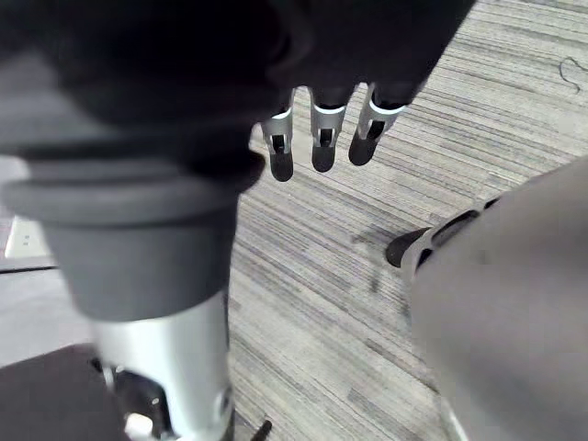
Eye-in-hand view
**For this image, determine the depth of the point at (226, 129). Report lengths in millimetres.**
Around 51 mm.

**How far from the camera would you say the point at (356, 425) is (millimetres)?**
The camera is 603 mm from the point at (356, 425).

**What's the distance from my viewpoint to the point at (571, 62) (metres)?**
Estimated at 0.486 m.

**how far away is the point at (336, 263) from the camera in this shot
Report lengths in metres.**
Roughly 0.642 m from the viewpoint.

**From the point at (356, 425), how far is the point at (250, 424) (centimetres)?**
About 27.9 cm, straight-line.

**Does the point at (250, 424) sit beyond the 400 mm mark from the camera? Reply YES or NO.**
YES

